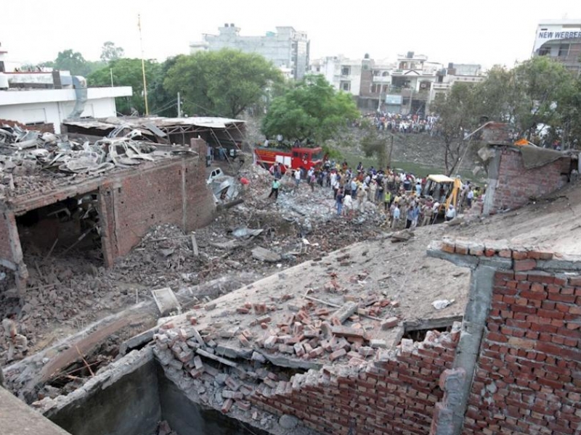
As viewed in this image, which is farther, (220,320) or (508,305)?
(220,320)

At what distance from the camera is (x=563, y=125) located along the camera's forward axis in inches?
691

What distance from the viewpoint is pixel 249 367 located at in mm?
6014

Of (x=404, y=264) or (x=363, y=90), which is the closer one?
(x=404, y=264)

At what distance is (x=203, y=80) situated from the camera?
108 feet

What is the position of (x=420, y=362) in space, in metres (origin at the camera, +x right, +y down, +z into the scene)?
(1.31, 1.45, 4.47)

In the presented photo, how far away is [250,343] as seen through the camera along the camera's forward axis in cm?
599

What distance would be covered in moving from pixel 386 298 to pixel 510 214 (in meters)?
3.30

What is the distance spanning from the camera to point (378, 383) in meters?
4.86

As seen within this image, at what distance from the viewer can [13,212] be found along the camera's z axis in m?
10.5

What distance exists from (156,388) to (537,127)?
22166 millimetres

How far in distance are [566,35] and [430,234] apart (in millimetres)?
37895

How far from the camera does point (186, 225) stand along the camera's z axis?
15563 mm

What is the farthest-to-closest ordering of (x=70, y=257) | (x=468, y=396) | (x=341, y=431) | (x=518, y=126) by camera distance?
(x=518, y=126) → (x=70, y=257) → (x=341, y=431) → (x=468, y=396)

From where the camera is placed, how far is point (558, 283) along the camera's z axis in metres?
3.51

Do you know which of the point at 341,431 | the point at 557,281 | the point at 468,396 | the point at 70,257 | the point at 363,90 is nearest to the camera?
the point at 557,281

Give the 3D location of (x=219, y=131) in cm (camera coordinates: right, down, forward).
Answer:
(-397, -484, 2541)

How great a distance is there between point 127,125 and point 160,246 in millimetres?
9607

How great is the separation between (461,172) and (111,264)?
2622 cm

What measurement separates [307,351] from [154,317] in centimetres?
573

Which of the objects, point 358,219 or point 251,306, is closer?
point 251,306

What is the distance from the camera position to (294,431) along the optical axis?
569cm

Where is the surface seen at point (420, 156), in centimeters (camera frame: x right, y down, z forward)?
(1061, -493, 3636)
